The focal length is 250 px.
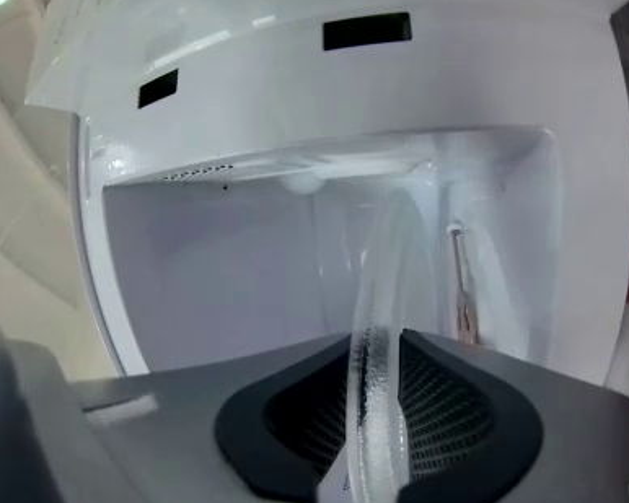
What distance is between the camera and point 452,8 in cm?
3.9

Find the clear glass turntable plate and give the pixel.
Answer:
(385,332)

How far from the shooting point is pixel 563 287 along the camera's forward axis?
4.9cm

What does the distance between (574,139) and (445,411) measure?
9.6 centimetres

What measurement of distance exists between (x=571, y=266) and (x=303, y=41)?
10.3 centimetres

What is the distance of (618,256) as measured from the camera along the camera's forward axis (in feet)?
0.127

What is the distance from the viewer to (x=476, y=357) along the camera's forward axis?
0.074m

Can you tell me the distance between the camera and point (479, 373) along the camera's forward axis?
6.4cm

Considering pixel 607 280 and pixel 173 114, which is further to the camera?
pixel 173 114

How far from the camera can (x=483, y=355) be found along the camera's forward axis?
0.243ft

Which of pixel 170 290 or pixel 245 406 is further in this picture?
pixel 170 290

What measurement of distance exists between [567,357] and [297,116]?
11.8 centimetres

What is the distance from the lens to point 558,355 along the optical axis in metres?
0.055

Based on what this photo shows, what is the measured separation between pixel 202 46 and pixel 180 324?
0.135m

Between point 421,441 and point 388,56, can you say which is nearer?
point 388,56

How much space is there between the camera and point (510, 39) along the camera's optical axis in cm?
3.6

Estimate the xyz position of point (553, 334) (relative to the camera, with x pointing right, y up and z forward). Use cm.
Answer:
(7.3, -3.0, 5.3)

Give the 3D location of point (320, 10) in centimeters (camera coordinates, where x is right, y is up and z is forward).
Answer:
(-0.3, 6.7, 5.1)
